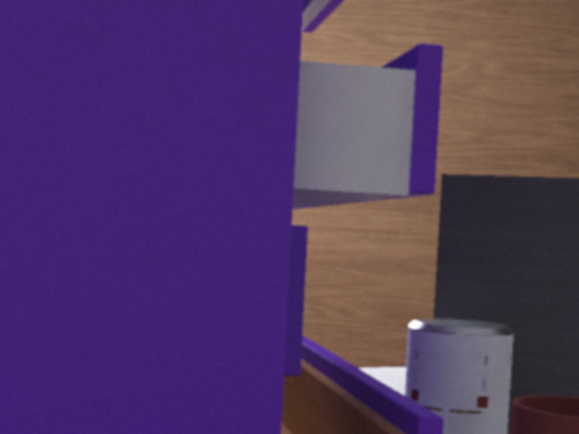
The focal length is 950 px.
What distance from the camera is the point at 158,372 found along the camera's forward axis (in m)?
0.395

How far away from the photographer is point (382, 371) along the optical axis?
1202 millimetres

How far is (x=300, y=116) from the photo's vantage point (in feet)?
1.416

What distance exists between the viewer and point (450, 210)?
0.731 metres

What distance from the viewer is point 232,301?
401 millimetres

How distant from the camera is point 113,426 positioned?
39.2cm

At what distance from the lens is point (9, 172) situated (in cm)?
38.6

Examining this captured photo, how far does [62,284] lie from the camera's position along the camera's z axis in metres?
0.389

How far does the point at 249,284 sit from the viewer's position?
0.403m
